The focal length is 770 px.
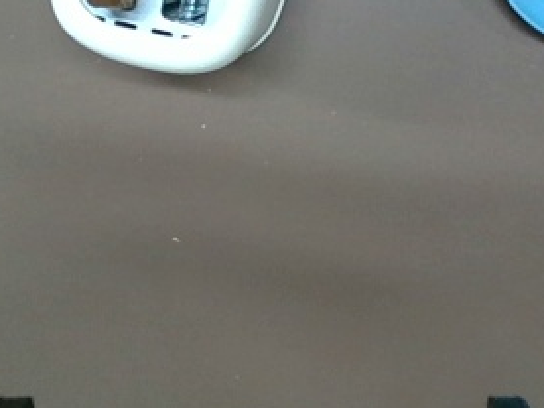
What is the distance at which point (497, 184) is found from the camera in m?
0.616

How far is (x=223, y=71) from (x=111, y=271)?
7.82 inches

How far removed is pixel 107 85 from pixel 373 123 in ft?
0.711

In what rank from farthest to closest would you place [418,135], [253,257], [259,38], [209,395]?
[209,395]
[253,257]
[418,135]
[259,38]

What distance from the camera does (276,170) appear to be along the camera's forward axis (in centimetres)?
62.8

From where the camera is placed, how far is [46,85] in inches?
24.48

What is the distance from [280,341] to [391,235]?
0.135 metres

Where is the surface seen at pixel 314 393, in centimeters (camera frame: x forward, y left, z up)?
(68.8, -3.8, -16.4)

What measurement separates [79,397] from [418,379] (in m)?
0.301

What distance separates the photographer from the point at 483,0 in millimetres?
572

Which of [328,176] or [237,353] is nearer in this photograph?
[328,176]

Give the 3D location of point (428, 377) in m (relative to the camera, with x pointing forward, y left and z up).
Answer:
(0.674, -0.137, -0.149)

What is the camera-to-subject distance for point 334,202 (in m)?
0.632

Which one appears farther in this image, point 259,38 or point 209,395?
point 209,395

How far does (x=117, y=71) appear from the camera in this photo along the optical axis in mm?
613

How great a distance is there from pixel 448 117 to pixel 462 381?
23.5cm

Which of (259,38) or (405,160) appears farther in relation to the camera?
(405,160)

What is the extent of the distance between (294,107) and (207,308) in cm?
19.1

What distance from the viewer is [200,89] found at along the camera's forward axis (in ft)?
2.009

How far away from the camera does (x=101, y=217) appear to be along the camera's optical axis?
65.3cm

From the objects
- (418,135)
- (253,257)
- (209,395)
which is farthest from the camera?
(209,395)

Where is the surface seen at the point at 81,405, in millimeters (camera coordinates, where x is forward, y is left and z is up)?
(711, 169, -177)

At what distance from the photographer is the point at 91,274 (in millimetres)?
670
